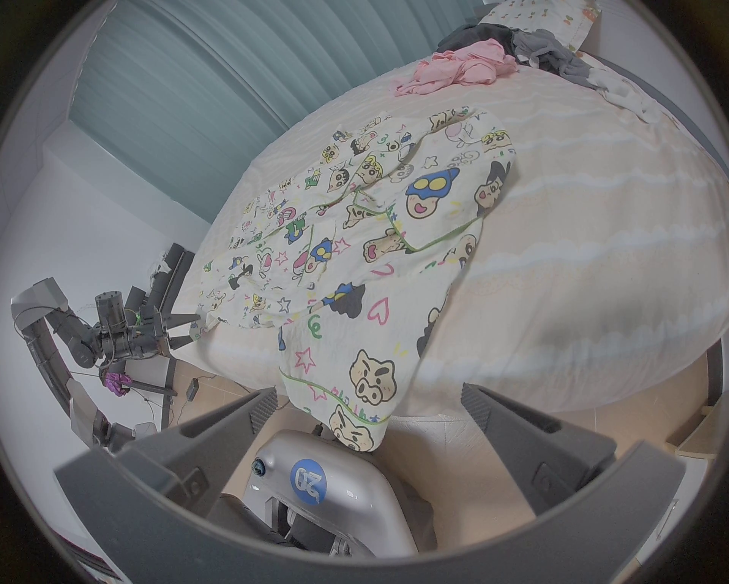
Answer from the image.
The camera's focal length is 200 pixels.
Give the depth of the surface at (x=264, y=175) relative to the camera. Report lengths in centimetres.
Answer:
The camera is 67.0 centimetres from the surface at (x=264, y=175).
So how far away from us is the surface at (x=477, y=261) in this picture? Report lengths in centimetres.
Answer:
That's 14.2 centimetres.
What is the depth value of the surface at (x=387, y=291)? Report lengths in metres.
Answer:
Its depth is about 0.163 metres.
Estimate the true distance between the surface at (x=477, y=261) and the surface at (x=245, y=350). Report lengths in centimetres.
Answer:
Best guess: 31.2 centimetres.
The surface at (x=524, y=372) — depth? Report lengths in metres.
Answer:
0.099 metres or so.
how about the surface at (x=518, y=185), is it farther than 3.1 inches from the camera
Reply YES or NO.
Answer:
YES
